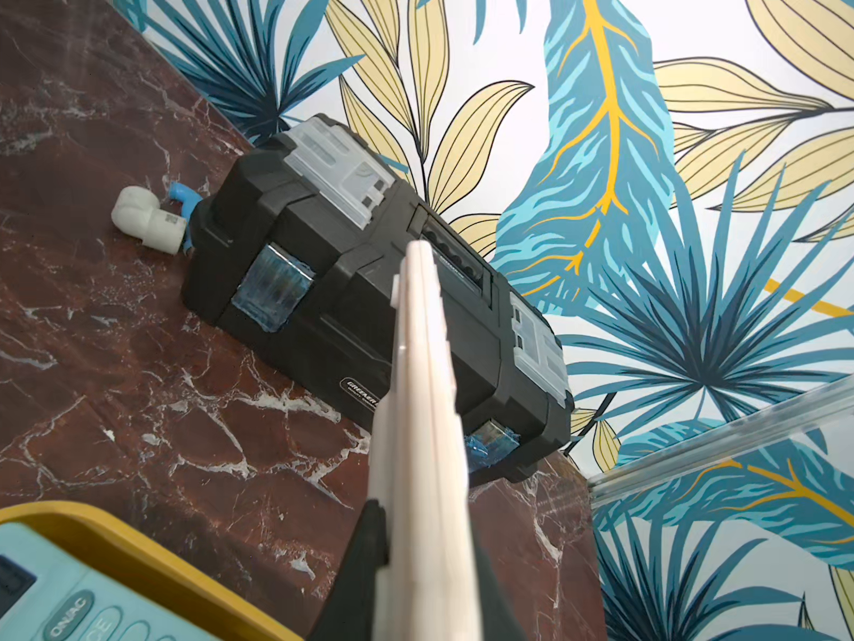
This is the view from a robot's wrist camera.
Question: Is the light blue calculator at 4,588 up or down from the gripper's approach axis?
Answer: down

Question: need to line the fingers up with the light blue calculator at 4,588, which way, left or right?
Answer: left

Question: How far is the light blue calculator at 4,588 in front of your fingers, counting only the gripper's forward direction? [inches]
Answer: 0.9

